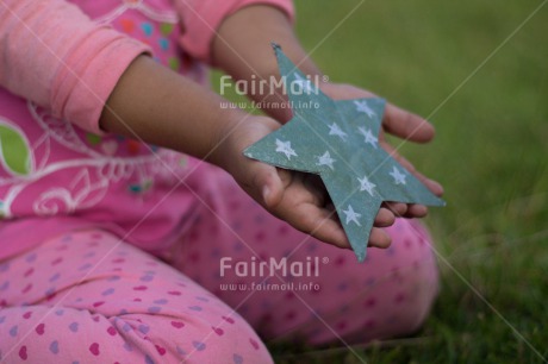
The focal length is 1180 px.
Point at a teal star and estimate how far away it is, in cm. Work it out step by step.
Pixel: (340, 155)
Edge pixels: (273, 45), (433, 205)
Span in pixels = sqrt((433 - 273)**2 + (205 - 45)**2) = 226 px
Actual span ~ 12.5 cm
Distance = focal length * actual span / span in pixels = 1180 * 12.5 / 226 = 65.3 cm
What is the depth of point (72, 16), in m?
0.691
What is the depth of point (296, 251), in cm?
78.7
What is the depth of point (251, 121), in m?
0.643
